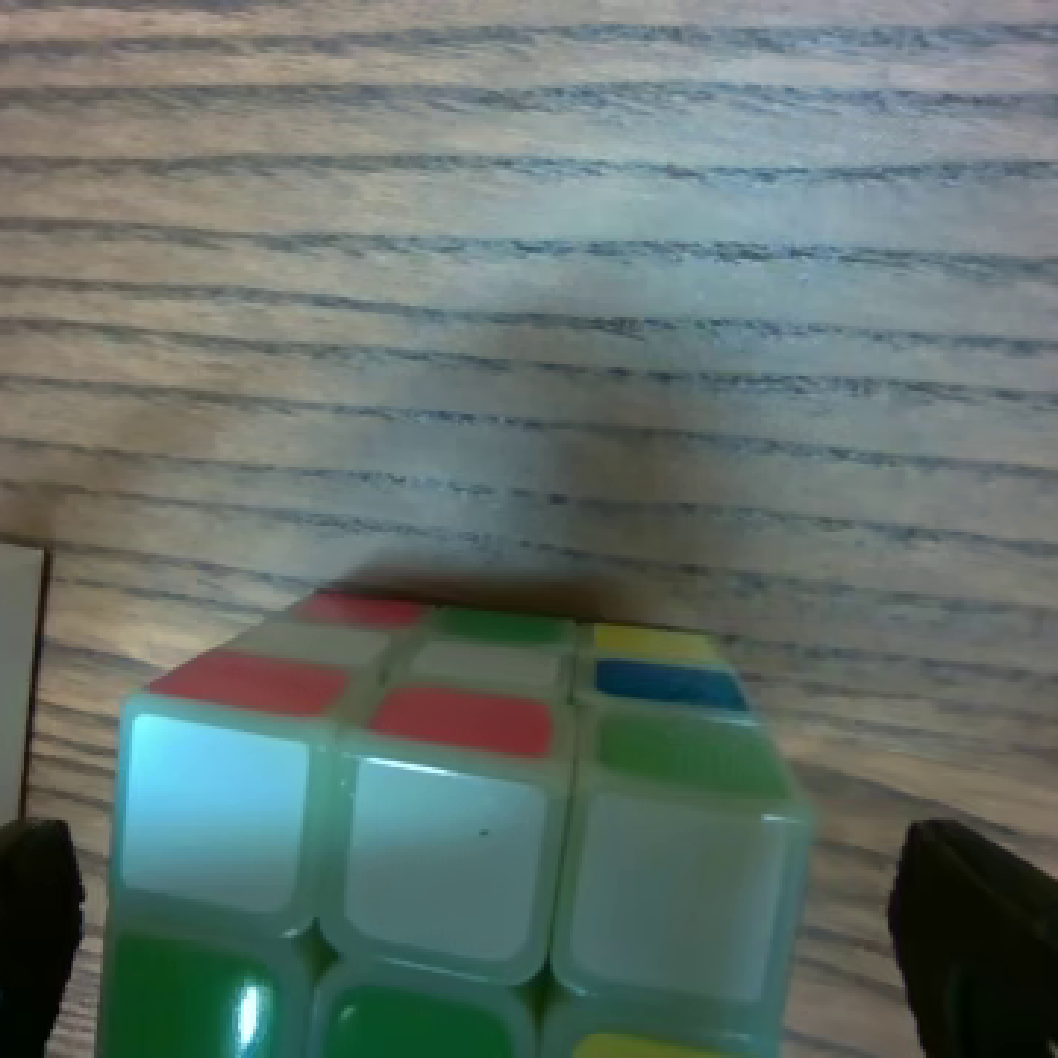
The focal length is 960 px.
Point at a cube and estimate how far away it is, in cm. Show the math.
Location: (692, 812)
Opposite edges: (569, 853), (803, 881)
Span in pixels = sqrt((803 - 569)^2 + (881 - 853)^2) = 236 px
Actual span: about 1.8 cm
Depth = focal length * actual span / span in pixels = 960 * 1.8 / 236 = 7.3 cm
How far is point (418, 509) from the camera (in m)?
0.129
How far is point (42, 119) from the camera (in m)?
0.131
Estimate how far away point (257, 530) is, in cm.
13.2
